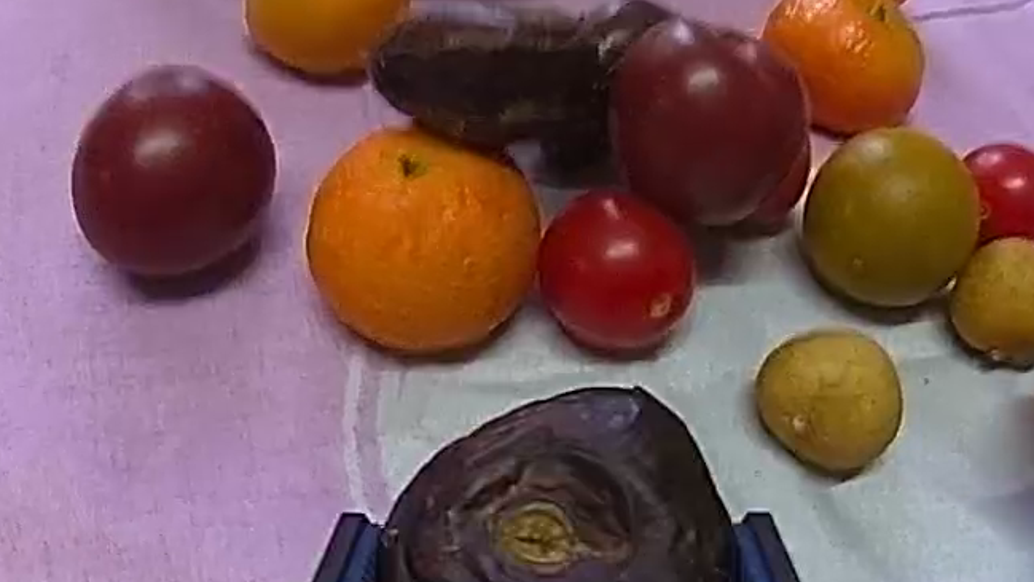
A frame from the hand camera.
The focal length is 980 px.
Is the sign of range_to(the wrinkled dark passion fruit located at <561, 549>) minus range_to(the big orange located at <419, 225>) negative or positive?
negative
With depth measured from the camera, does `depth(the big orange located at <419, 225>) < depth(the wrinkled dark passion fruit located at <561, 549>)` hold?
no
